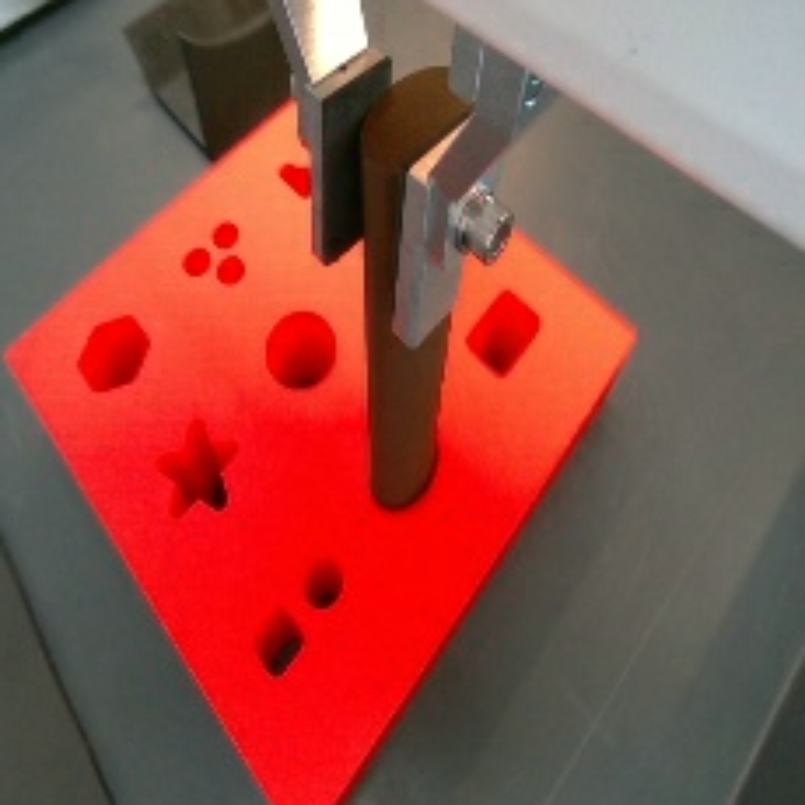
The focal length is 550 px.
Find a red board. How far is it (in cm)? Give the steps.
Location: (204, 390)
Opposite edges: (63, 301), (482, 580)
Apparent span = sqrt((482 - 63)^2 + (580 - 301)^2) = 503 px
True span ≈ 23.7 cm
Distance from the camera = focal length * true span / apparent span = 550 * 23.7 / 503 = 25.9 cm
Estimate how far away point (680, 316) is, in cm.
33.1
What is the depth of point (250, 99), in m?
0.403
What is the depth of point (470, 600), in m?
0.226
